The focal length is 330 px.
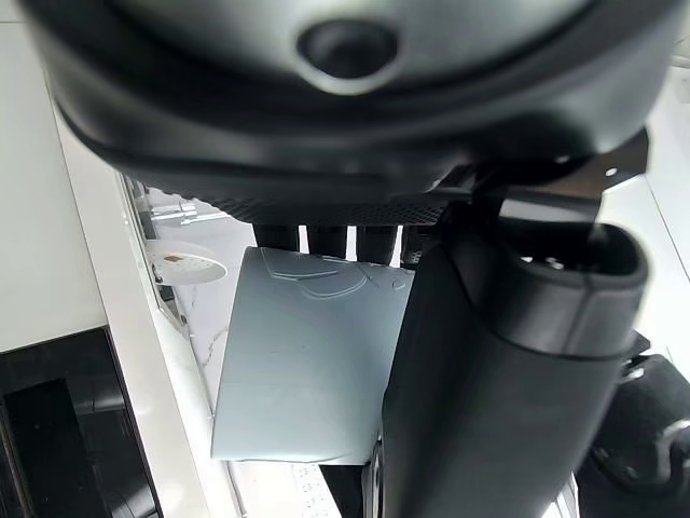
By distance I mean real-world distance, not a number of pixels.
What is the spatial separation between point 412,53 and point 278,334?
0.08 metres

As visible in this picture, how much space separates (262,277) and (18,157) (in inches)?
17.28

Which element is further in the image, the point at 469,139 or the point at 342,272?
the point at 342,272

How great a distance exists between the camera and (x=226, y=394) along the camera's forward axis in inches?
3.71

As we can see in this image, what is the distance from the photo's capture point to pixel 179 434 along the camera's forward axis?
1.110ft

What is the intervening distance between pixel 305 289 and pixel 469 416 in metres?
0.06

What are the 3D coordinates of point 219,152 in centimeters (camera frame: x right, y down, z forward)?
(-2.2, -1.9, 5.3)

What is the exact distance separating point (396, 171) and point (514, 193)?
0.067 feet

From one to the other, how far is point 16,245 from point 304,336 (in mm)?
419

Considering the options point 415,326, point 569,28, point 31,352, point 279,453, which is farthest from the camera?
point 31,352

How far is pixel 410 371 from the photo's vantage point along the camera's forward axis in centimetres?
7.6

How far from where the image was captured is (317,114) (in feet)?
0.16

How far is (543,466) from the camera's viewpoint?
0.07m

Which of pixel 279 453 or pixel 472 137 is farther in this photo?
pixel 279 453

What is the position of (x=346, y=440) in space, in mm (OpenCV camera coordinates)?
(-4, 49, 95)

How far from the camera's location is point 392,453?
8.1cm

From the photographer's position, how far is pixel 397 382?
0.08 metres

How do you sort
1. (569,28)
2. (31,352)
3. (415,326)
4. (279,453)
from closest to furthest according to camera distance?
(569,28)
(415,326)
(279,453)
(31,352)

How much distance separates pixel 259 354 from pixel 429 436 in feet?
0.18

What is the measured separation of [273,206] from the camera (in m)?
0.08

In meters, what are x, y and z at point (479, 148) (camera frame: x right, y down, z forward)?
(0.019, -0.020, 0.053)

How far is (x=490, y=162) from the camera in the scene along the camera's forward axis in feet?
0.18

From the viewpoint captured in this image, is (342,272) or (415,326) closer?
(415,326)
